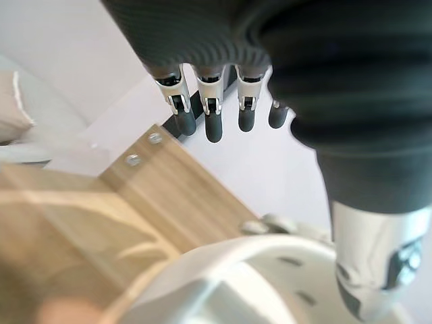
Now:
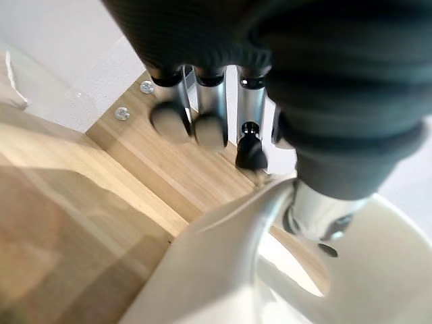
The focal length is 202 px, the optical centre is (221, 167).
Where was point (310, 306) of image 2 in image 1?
out of view
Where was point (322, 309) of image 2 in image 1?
out of view
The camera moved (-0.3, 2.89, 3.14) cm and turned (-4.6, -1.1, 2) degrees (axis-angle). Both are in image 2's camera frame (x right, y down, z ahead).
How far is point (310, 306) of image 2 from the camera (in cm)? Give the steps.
Match in image 1: out of view, so can't triangulate
Depth ~ 13.6 cm
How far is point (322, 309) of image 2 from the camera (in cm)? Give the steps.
Match in image 1: out of view, so can't triangulate
Depth ~ 13.5 cm
